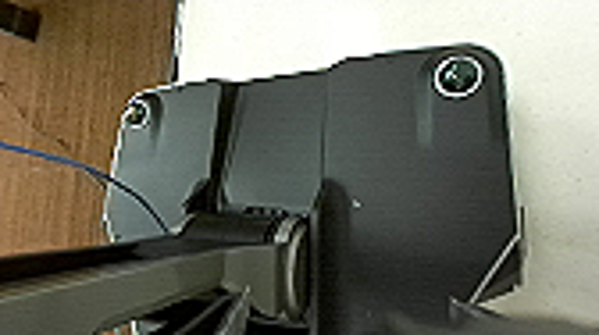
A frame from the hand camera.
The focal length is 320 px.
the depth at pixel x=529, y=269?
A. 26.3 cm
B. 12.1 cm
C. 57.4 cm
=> C.
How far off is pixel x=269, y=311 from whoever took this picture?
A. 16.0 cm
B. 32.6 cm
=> B.
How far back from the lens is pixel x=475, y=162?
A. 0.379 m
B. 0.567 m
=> A.
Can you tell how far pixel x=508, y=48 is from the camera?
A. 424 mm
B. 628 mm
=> B.
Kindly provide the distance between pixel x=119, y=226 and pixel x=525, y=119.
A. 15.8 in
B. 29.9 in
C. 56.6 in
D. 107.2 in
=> B.
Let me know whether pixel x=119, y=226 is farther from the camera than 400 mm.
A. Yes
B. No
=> A.
